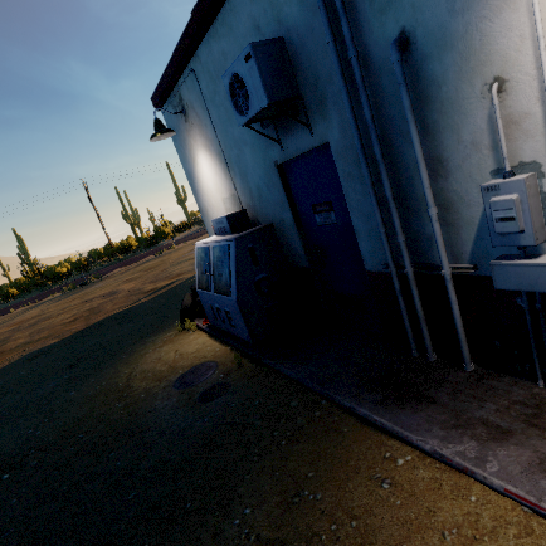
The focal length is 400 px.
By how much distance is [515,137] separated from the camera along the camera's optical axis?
8.21ft

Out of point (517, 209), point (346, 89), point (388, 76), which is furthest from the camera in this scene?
point (346, 89)

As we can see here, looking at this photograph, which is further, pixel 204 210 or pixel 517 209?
pixel 204 210

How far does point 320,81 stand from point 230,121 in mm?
2106

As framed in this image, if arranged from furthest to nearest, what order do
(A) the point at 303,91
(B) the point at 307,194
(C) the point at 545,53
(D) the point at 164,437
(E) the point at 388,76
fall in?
(B) the point at 307,194
(D) the point at 164,437
(A) the point at 303,91
(E) the point at 388,76
(C) the point at 545,53

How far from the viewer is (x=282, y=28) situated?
399cm

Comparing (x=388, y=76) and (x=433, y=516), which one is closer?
(x=433, y=516)

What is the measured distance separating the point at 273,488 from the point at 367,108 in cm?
304

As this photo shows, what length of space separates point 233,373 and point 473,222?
3.49 meters

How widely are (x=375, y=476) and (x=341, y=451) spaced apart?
43 centimetres

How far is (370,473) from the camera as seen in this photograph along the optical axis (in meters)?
2.74

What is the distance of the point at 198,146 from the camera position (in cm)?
702

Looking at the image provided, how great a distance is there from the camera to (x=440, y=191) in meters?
3.11

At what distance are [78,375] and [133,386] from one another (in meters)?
2.77

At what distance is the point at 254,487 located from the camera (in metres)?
3.02

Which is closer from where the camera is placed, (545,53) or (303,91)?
(545,53)

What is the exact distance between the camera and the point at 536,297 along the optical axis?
2667 mm

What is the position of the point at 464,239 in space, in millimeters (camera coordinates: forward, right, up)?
(3079, 1459, 246)

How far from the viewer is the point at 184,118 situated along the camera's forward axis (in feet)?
23.2

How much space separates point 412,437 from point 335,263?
2432 mm

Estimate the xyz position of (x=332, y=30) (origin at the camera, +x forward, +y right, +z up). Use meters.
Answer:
(3.34, 0.48, 1.93)

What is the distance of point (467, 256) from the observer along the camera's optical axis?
3.11 m

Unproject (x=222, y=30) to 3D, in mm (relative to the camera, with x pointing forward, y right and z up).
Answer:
(4936, -601, 2841)
